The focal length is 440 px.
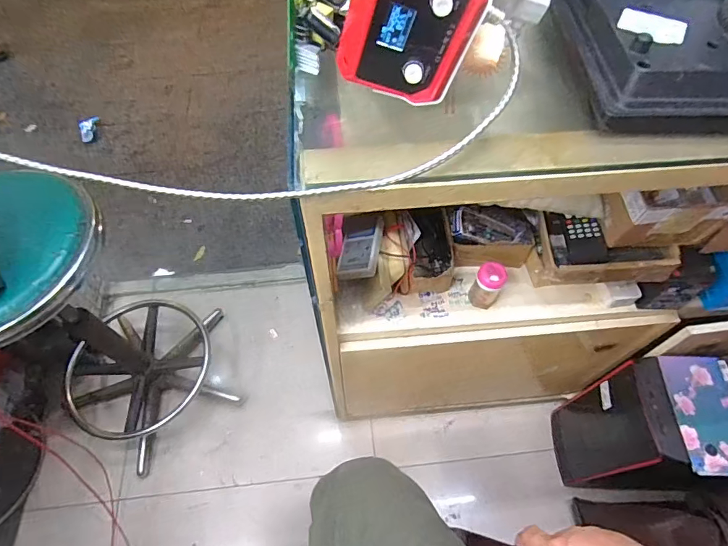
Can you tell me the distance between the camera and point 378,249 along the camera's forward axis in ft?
2.264

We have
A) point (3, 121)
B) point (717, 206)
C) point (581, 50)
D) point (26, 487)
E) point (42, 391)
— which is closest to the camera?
point (581, 50)

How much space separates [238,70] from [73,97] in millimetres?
841

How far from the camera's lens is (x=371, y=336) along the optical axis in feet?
2.340

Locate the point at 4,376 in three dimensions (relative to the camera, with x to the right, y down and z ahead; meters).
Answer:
(-0.906, 0.260, 1.101)

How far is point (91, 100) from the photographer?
7.147 ft

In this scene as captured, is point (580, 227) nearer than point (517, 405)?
Yes

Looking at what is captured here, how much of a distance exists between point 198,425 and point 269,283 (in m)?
0.465

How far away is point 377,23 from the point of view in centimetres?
37.3

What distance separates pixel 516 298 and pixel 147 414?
93.4 centimetres

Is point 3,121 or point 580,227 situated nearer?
point 580,227

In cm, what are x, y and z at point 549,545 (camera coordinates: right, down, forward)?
(18.5, 27.2, 43.6)

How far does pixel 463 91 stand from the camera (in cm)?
58.4

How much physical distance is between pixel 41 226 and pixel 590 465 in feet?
3.821

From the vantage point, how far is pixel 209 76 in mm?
2215

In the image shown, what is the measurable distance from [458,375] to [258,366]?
55.5 centimetres

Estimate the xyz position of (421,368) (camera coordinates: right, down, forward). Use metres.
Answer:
(0.152, 0.254, 1.166)

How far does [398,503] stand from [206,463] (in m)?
0.755

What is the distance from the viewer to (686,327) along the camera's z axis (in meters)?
0.769

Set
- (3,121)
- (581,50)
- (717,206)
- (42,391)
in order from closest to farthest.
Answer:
(581,50)
(717,206)
(42,391)
(3,121)

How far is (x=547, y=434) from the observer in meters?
1.154

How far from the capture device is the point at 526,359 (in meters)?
1.186
